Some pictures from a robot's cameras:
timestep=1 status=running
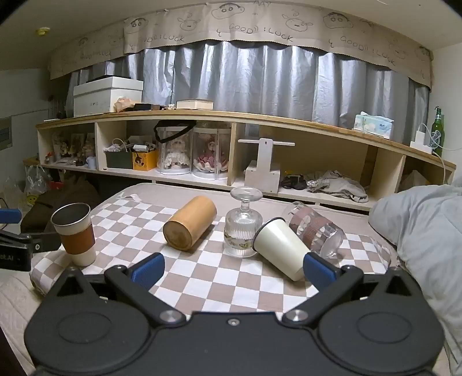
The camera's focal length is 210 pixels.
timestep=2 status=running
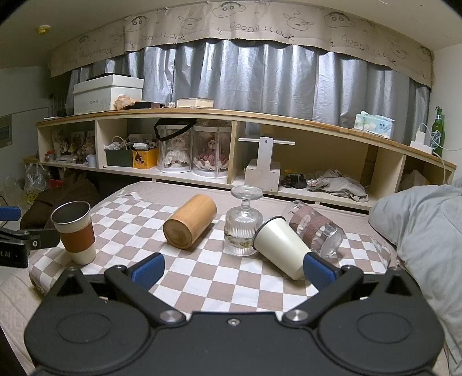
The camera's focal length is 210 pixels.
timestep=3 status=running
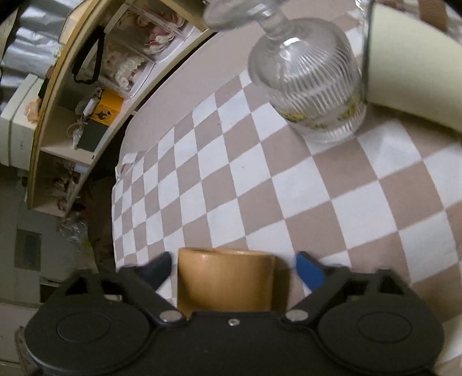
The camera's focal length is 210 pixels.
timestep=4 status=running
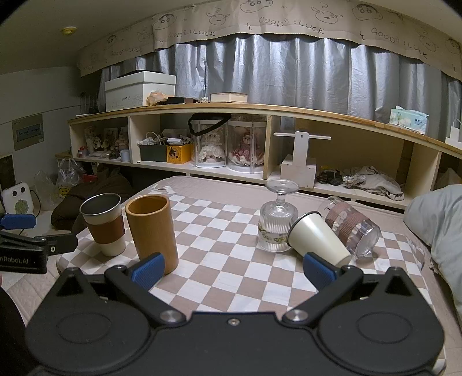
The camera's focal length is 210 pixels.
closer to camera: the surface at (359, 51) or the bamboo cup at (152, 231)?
The bamboo cup at (152, 231)
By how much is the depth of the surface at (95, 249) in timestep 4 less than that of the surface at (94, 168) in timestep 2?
0.583 m
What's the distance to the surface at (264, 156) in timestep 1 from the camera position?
0.778 m
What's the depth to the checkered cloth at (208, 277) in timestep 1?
0.358 m
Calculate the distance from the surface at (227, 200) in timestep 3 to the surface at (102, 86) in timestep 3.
0.735 m
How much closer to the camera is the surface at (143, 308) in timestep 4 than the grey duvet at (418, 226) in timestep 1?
0.405 m
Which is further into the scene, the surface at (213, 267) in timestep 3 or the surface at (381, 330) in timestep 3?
The surface at (213, 267) in timestep 3
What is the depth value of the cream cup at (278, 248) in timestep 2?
0.366 m
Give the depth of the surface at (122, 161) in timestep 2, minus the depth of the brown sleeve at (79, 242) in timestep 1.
0.671 m
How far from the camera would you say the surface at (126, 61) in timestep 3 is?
0.503 m
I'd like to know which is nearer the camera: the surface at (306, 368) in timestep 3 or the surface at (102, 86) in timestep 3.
The surface at (306, 368) in timestep 3
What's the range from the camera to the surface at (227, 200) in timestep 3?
0.212 m
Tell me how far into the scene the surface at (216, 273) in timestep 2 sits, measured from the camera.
0.367 m
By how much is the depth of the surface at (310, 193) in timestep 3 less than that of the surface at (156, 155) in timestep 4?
0.879 m
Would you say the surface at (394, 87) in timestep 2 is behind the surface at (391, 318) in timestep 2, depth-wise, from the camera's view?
Yes
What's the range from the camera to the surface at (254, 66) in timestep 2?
0.949 m
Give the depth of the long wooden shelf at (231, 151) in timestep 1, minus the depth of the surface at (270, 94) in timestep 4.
-0.189 m
